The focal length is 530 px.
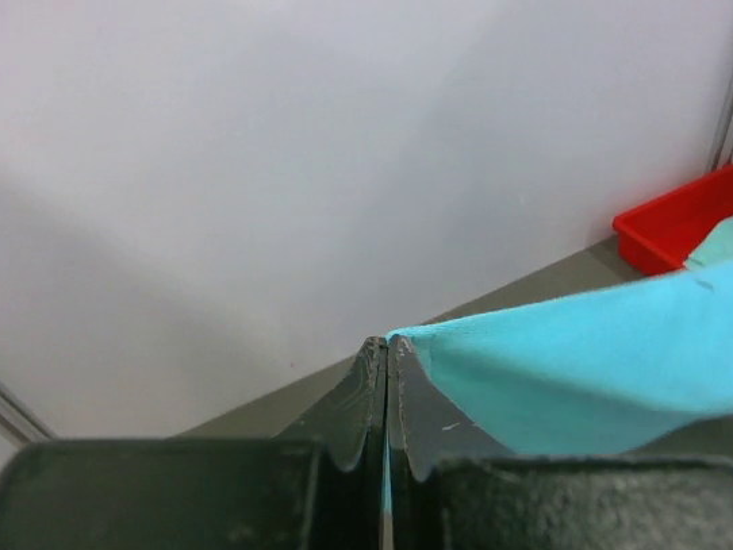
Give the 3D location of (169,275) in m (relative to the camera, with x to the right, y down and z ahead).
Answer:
(-0.243, 0.000, 0.661)

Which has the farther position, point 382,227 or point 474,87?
point 382,227

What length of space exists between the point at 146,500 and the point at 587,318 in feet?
0.652

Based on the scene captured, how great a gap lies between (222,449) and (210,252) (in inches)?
25.91

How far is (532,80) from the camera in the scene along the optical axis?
0.707m

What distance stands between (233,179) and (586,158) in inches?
21.81

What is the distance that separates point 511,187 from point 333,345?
0.373 m

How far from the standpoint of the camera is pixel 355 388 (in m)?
0.103

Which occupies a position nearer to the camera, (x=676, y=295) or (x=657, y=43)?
(x=676, y=295)

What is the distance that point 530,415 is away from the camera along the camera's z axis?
0.213 metres

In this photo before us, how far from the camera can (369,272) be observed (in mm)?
788

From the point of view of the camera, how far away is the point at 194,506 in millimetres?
32

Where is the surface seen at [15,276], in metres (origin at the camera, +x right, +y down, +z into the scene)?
(-0.386, 0.002, 0.588)

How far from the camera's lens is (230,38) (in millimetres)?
535

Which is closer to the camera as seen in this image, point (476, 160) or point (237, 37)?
point (237, 37)

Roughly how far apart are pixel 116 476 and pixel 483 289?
909mm

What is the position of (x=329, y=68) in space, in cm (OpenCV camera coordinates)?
(-4.1, -23.0, 59.1)

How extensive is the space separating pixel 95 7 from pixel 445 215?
0.496 metres

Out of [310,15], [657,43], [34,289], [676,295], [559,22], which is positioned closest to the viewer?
[676,295]

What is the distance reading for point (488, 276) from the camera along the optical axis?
0.902 metres

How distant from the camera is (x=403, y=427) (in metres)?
0.084

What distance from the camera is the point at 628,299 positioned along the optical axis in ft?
0.681

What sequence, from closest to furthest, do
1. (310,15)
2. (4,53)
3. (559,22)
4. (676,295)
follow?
(676,295) → (4,53) → (310,15) → (559,22)
